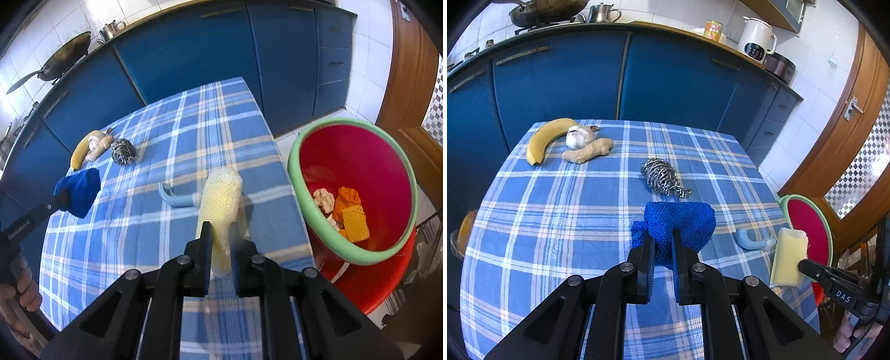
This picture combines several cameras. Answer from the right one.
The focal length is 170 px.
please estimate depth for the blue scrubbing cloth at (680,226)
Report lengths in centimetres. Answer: 12
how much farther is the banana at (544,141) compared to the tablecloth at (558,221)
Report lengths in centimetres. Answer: 6
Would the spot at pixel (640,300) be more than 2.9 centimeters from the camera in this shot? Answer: yes
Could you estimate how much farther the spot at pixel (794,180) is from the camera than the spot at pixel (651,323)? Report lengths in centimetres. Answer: 87
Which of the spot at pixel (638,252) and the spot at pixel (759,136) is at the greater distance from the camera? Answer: spot at pixel (759,136)
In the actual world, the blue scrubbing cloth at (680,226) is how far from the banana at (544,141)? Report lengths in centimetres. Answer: 29
